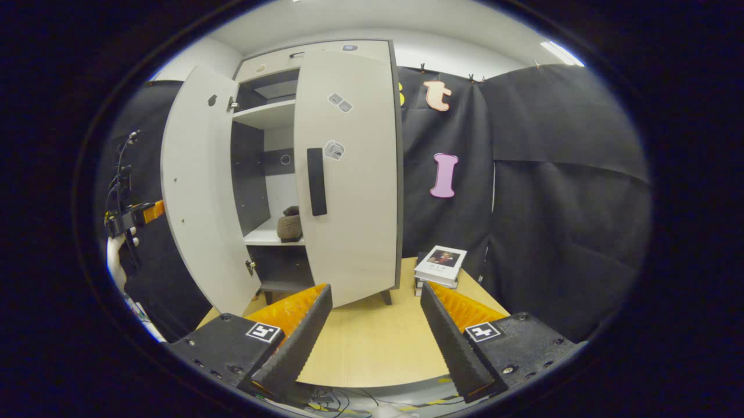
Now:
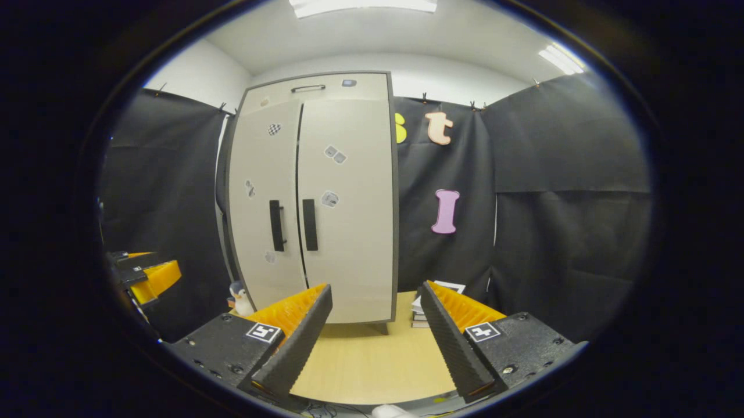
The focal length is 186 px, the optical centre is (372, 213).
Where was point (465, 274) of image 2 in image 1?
[465, 240]
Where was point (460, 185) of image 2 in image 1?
[459, 150]
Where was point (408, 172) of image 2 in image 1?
[407, 135]
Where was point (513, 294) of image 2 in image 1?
[512, 265]
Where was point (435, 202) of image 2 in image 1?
[434, 165]
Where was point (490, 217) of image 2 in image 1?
[489, 184]
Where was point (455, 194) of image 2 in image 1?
[454, 158]
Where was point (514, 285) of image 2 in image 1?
[513, 254]
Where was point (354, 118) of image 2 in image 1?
[357, 77]
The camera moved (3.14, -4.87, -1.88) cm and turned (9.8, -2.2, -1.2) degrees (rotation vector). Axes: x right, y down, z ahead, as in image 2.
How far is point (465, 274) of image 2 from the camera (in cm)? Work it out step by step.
Match in image 1: (465, 240)
Lens distortion: too large to triangulate
Estimated depth: about 107.3 cm
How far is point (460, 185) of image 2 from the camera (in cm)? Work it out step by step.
Match in image 1: (459, 150)
Lens distortion: too large to triangulate
Estimated depth: about 106.6 cm
